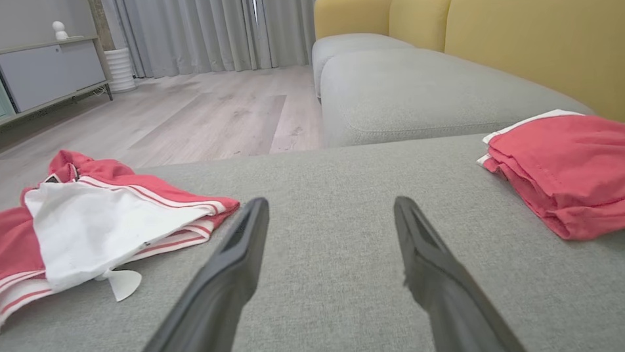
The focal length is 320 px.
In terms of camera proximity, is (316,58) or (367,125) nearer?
(367,125)

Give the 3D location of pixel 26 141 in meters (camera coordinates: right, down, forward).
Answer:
(-1.655, -0.198, 1.886)

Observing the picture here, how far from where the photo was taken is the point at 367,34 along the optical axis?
2400mm

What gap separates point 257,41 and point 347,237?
3628 mm

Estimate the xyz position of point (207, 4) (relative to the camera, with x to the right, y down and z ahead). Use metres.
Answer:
(-1.075, -1.761, 3.357)

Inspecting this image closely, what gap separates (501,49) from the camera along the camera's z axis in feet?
3.44

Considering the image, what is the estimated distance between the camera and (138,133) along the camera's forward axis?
72.57 inches

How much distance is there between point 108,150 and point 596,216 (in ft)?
6.13

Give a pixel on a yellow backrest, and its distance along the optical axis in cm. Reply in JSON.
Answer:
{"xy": [599, 28], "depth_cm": 65.7}

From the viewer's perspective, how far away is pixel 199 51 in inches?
139.64

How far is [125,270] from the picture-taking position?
232 mm

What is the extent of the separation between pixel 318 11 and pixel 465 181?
8.816 ft

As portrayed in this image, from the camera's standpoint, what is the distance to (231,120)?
1.91 meters

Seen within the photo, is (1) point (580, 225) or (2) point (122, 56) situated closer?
(1) point (580, 225)

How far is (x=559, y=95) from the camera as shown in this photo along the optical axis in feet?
2.27

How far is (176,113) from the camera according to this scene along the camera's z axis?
7.101 feet

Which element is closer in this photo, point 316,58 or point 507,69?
point 507,69

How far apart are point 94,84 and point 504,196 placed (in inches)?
115.61
